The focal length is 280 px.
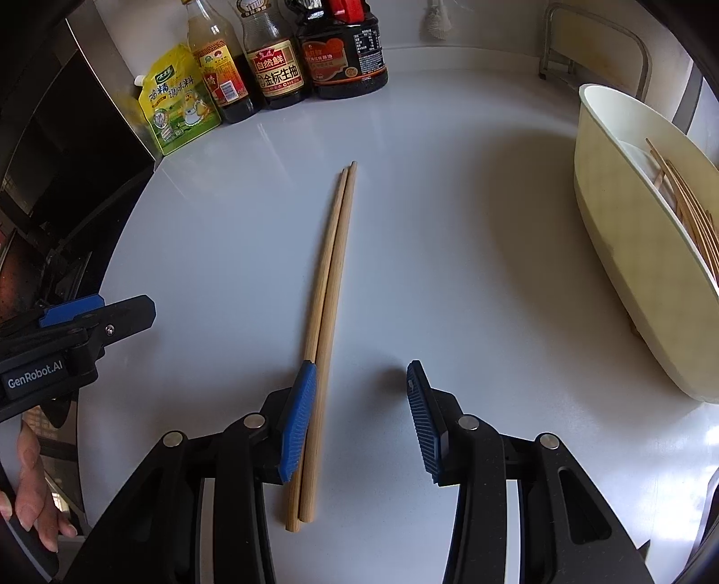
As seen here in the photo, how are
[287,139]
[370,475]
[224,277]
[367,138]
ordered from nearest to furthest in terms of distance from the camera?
1. [370,475]
2. [224,277]
3. [367,138]
4. [287,139]

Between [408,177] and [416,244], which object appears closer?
[416,244]

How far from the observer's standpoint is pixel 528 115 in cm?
21.2

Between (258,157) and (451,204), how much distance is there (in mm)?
198

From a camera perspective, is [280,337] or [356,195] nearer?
[280,337]

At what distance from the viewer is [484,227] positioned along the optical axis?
156 mm

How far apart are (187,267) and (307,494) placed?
0.602ft

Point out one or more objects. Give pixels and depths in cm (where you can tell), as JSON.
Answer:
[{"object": "cream oval basin", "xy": [629, 279]}, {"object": "white counter", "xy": [450, 252], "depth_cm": 15.2}]

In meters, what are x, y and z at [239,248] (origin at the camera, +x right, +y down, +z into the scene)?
(-0.088, -0.042, 0.184)

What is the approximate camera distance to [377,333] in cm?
13.9

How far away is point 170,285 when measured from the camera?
0.608ft

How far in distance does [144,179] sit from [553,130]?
1.875 ft

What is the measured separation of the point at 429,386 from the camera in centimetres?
9.7

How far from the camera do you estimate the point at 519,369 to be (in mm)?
118

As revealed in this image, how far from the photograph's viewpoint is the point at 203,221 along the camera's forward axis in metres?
0.21

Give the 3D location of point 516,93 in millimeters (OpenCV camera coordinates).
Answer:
(206, -283, 241)

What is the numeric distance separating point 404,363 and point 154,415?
16.9 cm

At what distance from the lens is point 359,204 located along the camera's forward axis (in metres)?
0.18
